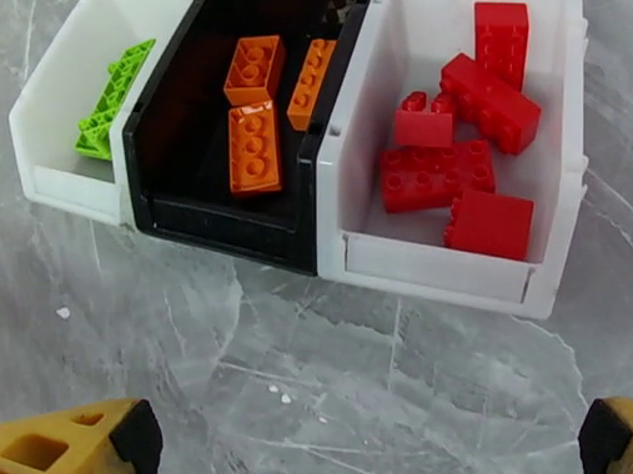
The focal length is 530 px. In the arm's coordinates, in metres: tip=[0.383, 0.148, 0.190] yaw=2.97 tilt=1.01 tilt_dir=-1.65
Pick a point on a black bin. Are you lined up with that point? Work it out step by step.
Black bin: pixel (227, 105)
Where the gripper would land if it went straight down: (423, 444)
Offset right in the image ≈ -0.125 m
Offset up in the image ≈ 0.224 m
Image right, in the arm's axes = (cos(yaw), sin(yaw)) = (cos(2.97), sin(2.97)) = (-0.985, 0.171)
Image up, in the arm's axes = (-sin(yaw), cos(yaw)) = (-0.171, -0.985)
Move = offset right × image right + offset up × image up = -0.125 × (-0.985, 0.171) + 0.224 × (-0.171, -0.985) = (0.085, -0.242) m
Target = tip + move = (0.383, 0.148) + (0.085, -0.242) = (0.468, -0.094) m
Length of the move = √(0.085² + (-0.242)²) = 0.256 m
Lined up (within 0.02 m)? 0.256 ≥ 0.02, so no
